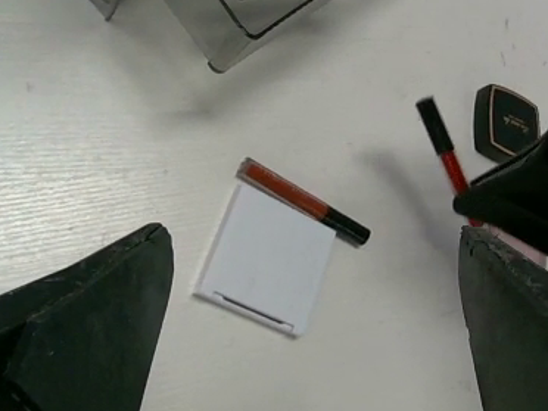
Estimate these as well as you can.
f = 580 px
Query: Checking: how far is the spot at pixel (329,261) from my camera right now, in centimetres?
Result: ~40.3 centimetres
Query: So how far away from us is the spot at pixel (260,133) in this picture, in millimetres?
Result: ~402 millimetres
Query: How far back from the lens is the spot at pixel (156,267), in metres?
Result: ~0.142 metres
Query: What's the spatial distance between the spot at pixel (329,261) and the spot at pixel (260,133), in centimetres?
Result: ~10.1 centimetres
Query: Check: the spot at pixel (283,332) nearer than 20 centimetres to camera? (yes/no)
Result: no
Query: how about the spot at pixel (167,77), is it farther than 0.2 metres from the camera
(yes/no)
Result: yes
